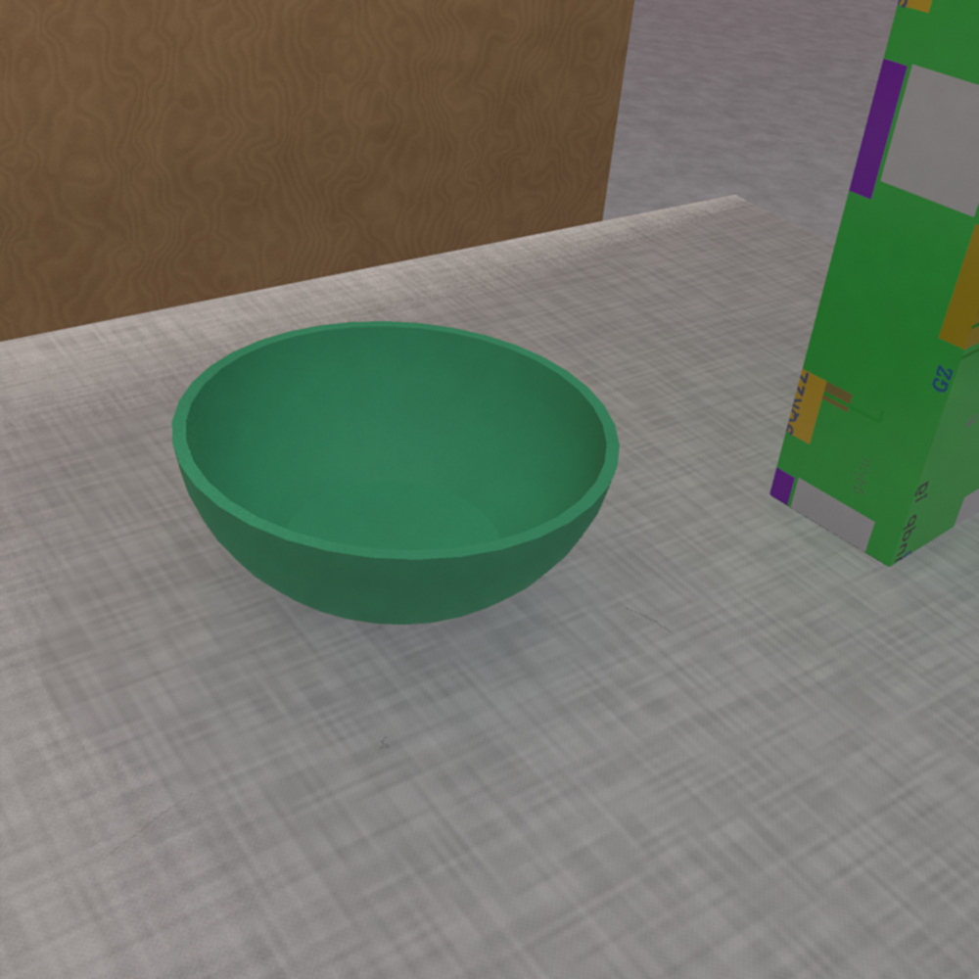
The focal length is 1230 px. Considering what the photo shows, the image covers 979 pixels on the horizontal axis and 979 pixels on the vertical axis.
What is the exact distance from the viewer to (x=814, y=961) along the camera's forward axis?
0.220m

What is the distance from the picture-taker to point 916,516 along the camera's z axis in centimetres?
31.4

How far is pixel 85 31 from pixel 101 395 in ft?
0.526

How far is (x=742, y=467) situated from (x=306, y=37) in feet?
0.856

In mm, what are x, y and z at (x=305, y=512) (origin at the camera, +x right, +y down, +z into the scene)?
(-46, 6, 310)

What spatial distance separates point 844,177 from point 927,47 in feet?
9.791

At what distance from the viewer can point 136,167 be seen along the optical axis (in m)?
0.473

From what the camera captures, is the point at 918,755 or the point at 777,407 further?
the point at 777,407

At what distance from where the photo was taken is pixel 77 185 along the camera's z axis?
464mm

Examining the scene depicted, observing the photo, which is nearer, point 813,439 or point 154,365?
point 813,439

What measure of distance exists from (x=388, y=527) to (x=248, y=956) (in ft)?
0.398

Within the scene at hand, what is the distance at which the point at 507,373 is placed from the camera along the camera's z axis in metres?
0.320

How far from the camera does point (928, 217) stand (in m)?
0.279

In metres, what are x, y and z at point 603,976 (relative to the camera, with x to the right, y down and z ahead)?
(0.020, 0.084, 0.214)

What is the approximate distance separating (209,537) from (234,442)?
25 millimetres

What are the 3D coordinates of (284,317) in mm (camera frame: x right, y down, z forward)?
(-67, -56, 405)

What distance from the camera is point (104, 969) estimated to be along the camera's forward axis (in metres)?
0.206

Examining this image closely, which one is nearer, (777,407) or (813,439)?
(813,439)

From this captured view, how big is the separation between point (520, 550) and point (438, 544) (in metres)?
0.056

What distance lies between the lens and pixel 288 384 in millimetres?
316

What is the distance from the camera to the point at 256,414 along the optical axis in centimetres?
31.0

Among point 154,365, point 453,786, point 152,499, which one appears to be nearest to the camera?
point 453,786

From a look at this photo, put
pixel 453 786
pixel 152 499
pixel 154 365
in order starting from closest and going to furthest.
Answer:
pixel 453 786, pixel 152 499, pixel 154 365
